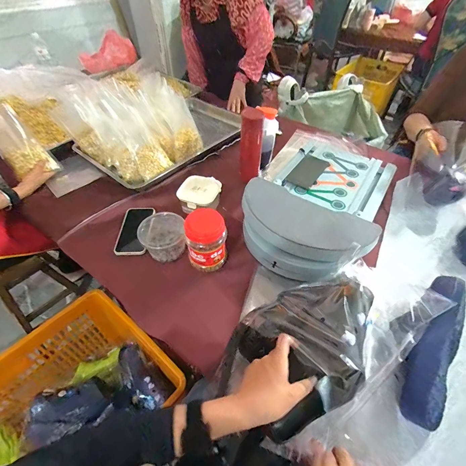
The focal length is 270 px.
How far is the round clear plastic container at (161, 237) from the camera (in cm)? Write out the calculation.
Edge pixels: (162, 211), (162, 262)
Physical span ≈ 12.8 cm
Span in the image = 262 - 211 = 51 px
Depth = focal length × physical span / span in the image = 270 × 12.8 / 51 = 67.8 cm
